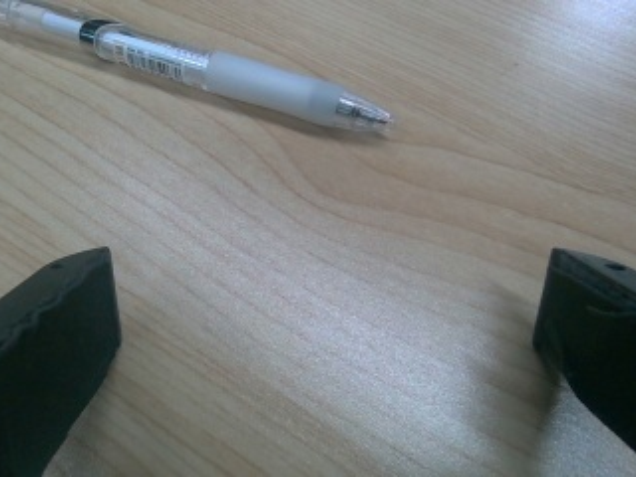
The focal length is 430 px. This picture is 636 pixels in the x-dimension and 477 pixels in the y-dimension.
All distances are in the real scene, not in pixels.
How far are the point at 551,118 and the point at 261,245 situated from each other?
0.09 metres

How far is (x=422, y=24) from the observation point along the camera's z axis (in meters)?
0.15

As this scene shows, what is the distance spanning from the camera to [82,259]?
7.4cm

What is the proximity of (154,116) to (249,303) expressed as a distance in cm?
6.5

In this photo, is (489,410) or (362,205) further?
(362,205)

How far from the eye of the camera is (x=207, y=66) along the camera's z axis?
0.398 ft

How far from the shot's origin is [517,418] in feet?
0.30

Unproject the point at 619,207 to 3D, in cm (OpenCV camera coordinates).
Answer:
(7.8, -0.8, 11.8)

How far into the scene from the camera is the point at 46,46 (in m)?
0.13

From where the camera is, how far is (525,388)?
0.314 ft

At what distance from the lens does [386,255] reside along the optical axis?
0.11 metres

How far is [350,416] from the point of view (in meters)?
0.09

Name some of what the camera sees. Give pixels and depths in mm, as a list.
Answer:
- pen (185,66): 123 mm

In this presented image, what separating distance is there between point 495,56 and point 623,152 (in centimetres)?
4.7

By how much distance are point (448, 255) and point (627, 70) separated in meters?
0.09

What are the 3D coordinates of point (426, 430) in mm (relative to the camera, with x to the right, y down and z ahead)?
(22, 40, 91)

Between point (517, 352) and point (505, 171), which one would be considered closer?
point (517, 352)

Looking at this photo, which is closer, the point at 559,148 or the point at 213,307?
the point at 213,307
